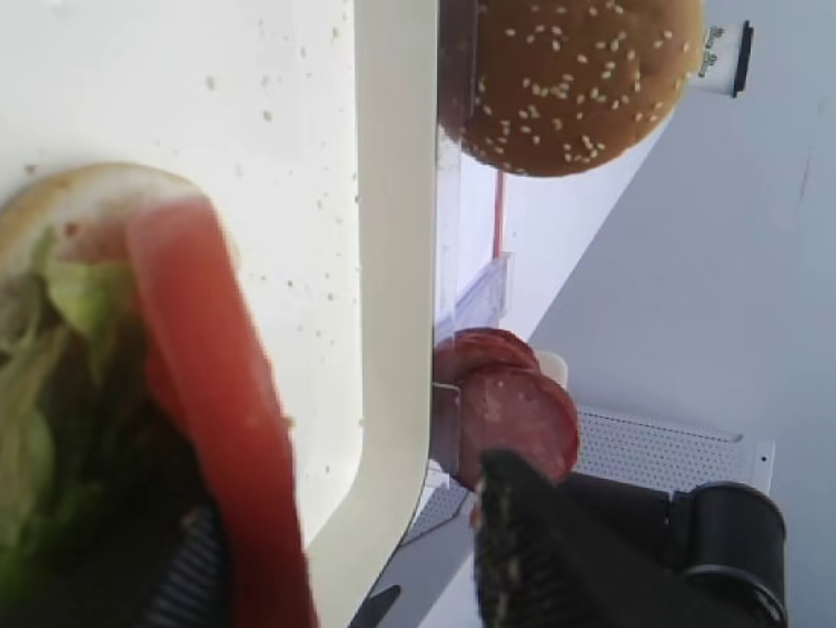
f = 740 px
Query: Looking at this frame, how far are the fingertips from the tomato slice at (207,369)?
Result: That's about 0.040 metres.
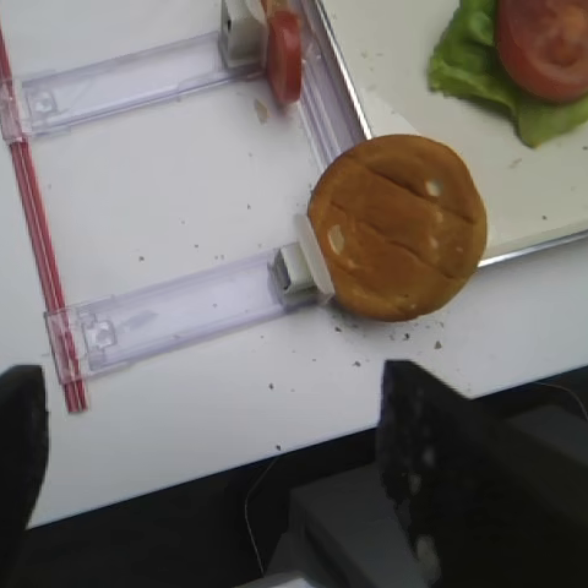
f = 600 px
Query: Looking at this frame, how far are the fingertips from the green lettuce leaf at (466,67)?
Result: That's about 0.286 metres.
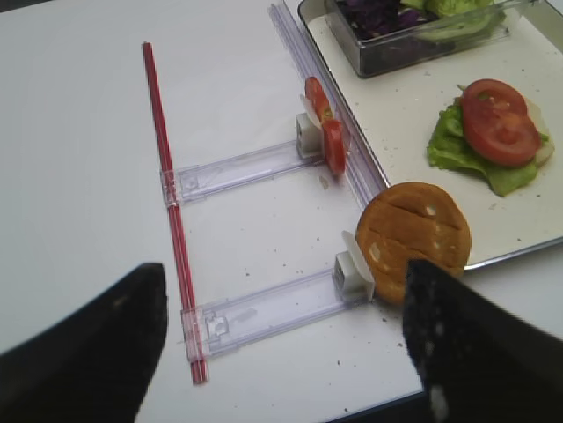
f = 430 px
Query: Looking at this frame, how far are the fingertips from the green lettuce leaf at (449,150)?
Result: That's about 0.305 metres.
